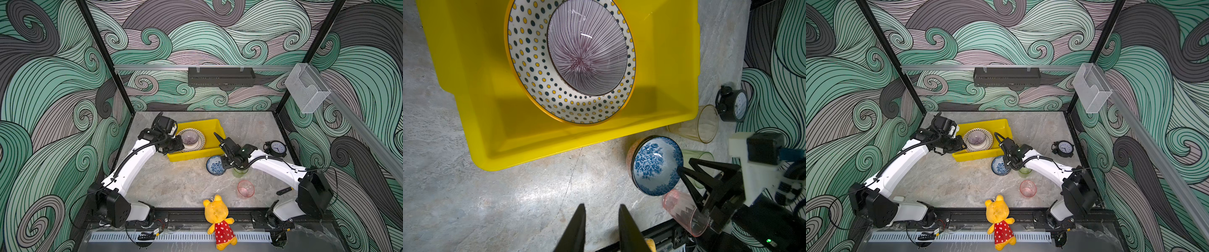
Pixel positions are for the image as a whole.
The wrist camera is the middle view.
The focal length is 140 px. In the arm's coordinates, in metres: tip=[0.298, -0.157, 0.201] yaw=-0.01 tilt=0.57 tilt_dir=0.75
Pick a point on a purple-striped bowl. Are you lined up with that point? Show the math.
Purple-striped bowl: pixel (585, 50)
Going straight down, the gripper lands at: (556, 150)
Gap right in the picture ≈ 0.041 m
Gap up in the picture ≈ 0.156 m
Picture right, in the arm's axes = (cos(yaw), sin(yaw)) = (cos(-0.01), sin(-0.01)) = (1.000, -0.010)
Picture up, in the arm's axes = (-sin(yaw), cos(yaw)) = (0.010, 1.000)
Move = gap right × picture right + gap up × picture up = 0.041 × (1.000, -0.010) + 0.156 × (0.010, 1.000) = (0.043, 0.156) m
Goal = tip + move = (0.298, -0.157) + (0.043, 0.156) = (0.341, -0.001) m
Distance to move = √(0.043² + 0.156²) = 0.162 m
Lined up (within 0.02 m)? 0.162 ≥ 0.02, so no
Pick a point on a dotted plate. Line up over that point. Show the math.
Dotted plate: pixel (538, 83)
Going straight down, the gripper lands at: (556, 150)
Gap right in the picture ≈ -0.030 m
Gap up in the picture ≈ 0.104 m
Picture right, in the arm's axes = (cos(yaw), sin(yaw)) = (cos(-0.01), sin(-0.01)) = (1.000, -0.010)
Picture up, in the arm's axes = (-sin(yaw), cos(yaw)) = (0.010, 1.000)
Move = gap right × picture right + gap up × picture up = -0.030 × (1.000, -0.010) + 0.104 × (0.010, 1.000) = (-0.029, 0.104) m
Goal = tip + move = (0.298, -0.157) + (-0.029, 0.104) = (0.269, -0.053) m
Distance to move = √((-0.029)² + 0.104²) = 0.108 m
Lined up before the move (within 0.02 m)? 0.108 ≥ 0.02, so no
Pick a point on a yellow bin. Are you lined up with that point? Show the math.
Yellow bin: pixel (676, 65)
Going straight down, the gripper lands at: (556, 150)
Gap right in the picture ≈ 0.238 m
Gap up in the picture ≈ 0.158 m
Picture right, in the arm's axes = (cos(yaw), sin(yaw)) = (cos(-0.01), sin(-0.01)) = (1.000, -0.010)
Picture up, in the arm's axes = (-sin(yaw), cos(yaw)) = (0.010, 1.000)
Move = gap right × picture right + gap up × picture up = 0.238 × (1.000, -0.010) + 0.158 × (0.010, 1.000) = (0.240, 0.156) m
Goal = tip + move = (0.298, -0.157) + (0.240, 0.156) = (0.538, -0.001) m
Distance to move = √(0.240² + 0.156²) = 0.286 m
Lined up (within 0.02 m)? 0.286 ≥ 0.02, so no
